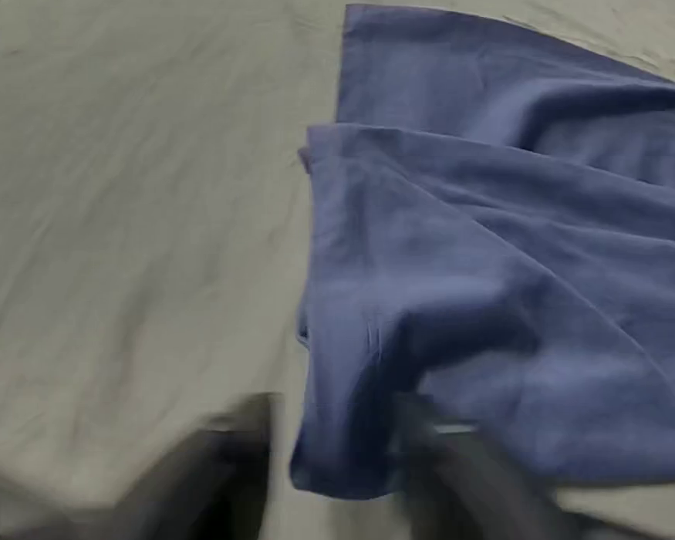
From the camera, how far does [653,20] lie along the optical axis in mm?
370

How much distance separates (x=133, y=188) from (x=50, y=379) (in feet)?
0.33

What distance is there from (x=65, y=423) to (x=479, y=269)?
6.91 inches

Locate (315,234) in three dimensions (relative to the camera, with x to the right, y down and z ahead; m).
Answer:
(-0.009, -0.014, 0.181)

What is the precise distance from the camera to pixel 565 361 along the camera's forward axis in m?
0.16

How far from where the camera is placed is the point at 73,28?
0.28m

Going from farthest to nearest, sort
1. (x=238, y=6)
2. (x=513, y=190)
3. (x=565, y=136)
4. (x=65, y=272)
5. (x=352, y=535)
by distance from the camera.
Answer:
1. (x=238, y=6)
2. (x=565, y=136)
3. (x=513, y=190)
4. (x=65, y=272)
5. (x=352, y=535)

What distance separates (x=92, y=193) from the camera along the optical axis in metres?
0.20

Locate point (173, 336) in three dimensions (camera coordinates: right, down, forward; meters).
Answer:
(-0.065, 0.028, 0.167)

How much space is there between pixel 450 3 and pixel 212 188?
0.867ft

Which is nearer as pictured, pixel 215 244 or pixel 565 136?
pixel 215 244

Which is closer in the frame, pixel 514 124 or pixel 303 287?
pixel 303 287

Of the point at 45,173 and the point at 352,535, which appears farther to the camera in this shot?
the point at 45,173

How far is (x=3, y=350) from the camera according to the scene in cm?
15.3

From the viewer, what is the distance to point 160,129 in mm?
224

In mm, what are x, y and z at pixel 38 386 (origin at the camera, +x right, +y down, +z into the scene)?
(-119, 51, 149)

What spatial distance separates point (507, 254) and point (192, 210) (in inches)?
5.67

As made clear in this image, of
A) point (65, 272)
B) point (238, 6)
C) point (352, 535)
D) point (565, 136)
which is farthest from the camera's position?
point (238, 6)

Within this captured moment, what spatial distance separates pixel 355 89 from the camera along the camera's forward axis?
0.24m

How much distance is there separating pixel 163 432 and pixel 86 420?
1.27 inches

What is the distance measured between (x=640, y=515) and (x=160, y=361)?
20.7cm

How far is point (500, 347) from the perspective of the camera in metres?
0.16

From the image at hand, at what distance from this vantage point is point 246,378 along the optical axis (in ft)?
0.53
